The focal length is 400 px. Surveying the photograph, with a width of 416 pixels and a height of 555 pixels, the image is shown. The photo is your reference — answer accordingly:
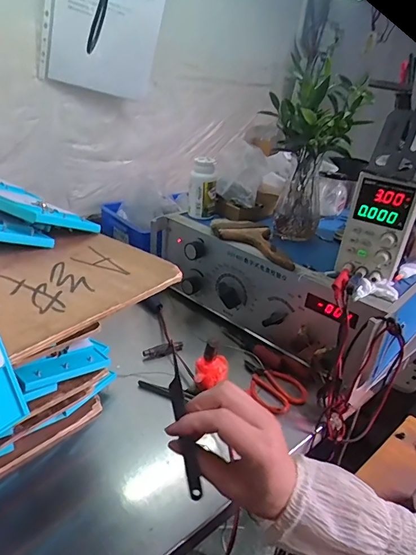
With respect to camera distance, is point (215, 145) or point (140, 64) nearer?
point (140, 64)

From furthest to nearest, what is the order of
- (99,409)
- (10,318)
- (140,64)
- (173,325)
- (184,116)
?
1. (184,116)
2. (140,64)
3. (173,325)
4. (99,409)
5. (10,318)

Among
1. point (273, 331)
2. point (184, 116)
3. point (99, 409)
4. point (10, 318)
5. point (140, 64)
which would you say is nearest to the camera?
point (10, 318)

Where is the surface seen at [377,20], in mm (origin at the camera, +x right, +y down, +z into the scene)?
(391, -593, 929)

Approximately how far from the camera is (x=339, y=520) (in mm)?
331

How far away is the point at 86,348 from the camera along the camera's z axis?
1.495 ft

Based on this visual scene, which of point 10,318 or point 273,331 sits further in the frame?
point 273,331

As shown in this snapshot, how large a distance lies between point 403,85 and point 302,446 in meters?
0.547

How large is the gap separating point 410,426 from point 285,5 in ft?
3.647

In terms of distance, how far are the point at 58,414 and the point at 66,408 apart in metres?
0.012

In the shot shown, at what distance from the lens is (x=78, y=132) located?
2.889 feet

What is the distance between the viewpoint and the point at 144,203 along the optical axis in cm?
87.8

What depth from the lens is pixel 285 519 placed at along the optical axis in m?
0.326

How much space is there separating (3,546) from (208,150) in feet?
3.106

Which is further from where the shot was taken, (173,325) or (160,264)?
(173,325)

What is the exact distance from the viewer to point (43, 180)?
33.82 inches

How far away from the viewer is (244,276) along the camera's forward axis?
667 mm

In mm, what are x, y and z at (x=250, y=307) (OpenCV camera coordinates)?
(71, 51, 676)

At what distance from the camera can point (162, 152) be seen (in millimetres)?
1006

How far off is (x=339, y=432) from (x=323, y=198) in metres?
0.464

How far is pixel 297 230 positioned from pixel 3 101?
0.596 meters

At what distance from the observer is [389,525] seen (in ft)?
1.105

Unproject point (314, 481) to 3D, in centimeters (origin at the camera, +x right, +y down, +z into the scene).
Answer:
(9.3, 17.8, 35.1)
